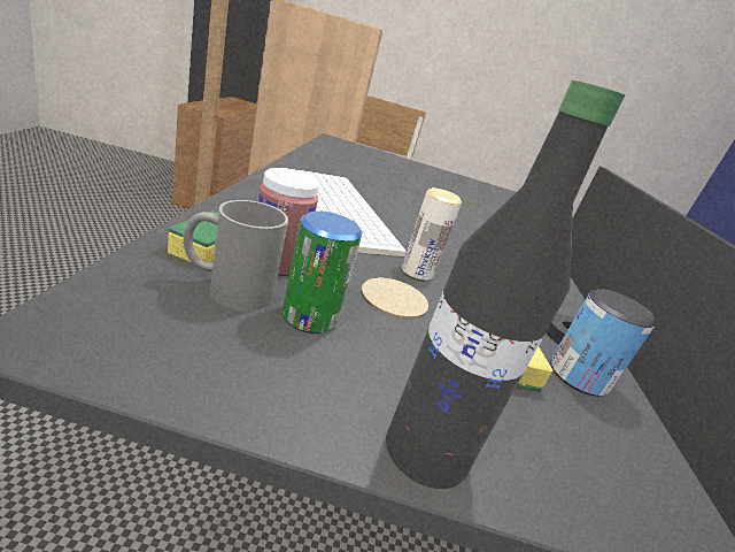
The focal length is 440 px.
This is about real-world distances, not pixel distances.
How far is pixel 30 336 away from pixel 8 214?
214.4cm

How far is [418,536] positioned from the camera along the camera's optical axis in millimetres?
1162

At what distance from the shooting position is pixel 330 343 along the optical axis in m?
0.476

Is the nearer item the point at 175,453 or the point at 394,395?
the point at 175,453

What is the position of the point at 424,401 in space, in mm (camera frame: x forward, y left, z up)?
(324, -42, -94)

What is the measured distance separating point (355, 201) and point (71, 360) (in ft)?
1.941

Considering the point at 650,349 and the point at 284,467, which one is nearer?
the point at 284,467

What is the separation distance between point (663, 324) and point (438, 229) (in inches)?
22.68

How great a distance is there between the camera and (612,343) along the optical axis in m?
0.482

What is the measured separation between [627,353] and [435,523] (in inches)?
11.86

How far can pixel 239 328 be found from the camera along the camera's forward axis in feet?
1.501

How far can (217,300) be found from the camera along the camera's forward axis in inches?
19.09

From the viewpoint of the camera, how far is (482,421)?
316mm

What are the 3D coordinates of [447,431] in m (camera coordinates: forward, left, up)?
(0.319, -0.059, -0.114)

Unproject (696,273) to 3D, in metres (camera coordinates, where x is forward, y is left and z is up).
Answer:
(0.827, -0.625, 0.005)

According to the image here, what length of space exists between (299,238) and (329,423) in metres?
0.183

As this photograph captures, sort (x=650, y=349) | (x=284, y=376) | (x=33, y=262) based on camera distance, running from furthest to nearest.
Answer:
(x=33, y=262) > (x=650, y=349) > (x=284, y=376)

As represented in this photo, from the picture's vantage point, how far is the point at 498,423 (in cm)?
43.4

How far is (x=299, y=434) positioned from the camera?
14.13 inches

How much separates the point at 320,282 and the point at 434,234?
0.242 meters

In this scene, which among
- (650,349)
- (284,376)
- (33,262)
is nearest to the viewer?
(284,376)

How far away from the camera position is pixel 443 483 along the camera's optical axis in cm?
34.5
